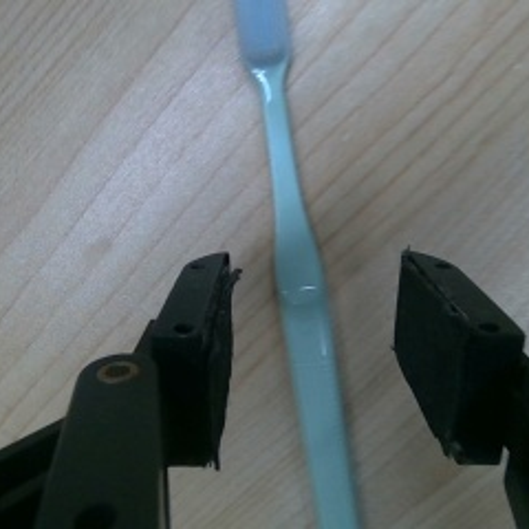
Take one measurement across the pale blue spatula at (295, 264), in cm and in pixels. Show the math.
Actual size ≈ 1.2 cm
Edge pixels: (275, 267), (321, 261)
Apparent size = √((321 − 275)² + (267 − 261)²) = 46 px
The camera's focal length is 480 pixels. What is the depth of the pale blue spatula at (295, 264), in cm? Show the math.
Depth = focal length × actual size ÷ apparent size = 480 × 1.2 ÷ 46 = 12.5 cm
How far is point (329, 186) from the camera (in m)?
0.125
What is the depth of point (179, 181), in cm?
12.7
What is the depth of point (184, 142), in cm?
12.5
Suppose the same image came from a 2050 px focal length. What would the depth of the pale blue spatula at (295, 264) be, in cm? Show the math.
Depth = focal length × actual size ÷ apparent size = 2050 × 1.2 ÷ 46 = 53.5 cm
